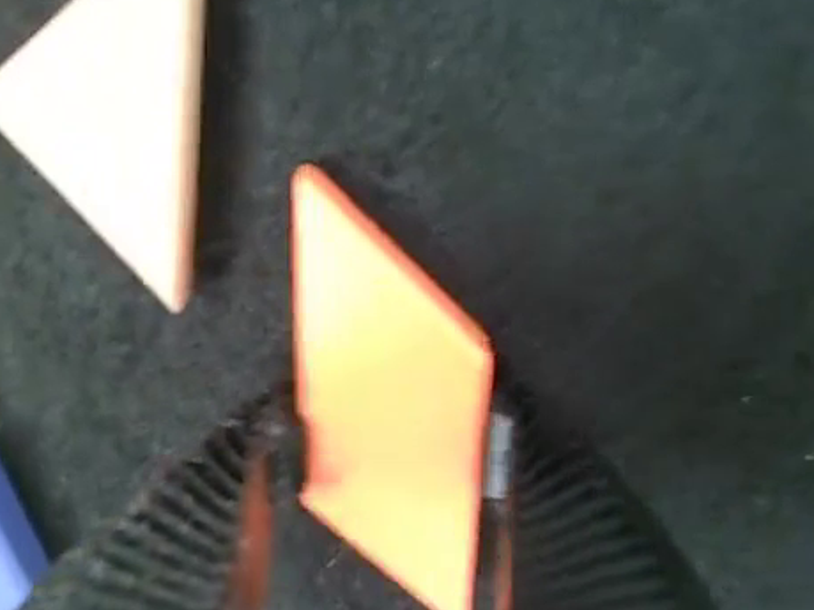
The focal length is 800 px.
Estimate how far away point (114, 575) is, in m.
0.090
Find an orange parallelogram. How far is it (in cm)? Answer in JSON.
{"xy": [383, 333], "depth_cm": 10.7}
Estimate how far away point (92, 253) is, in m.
0.110
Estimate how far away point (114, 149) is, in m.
0.098
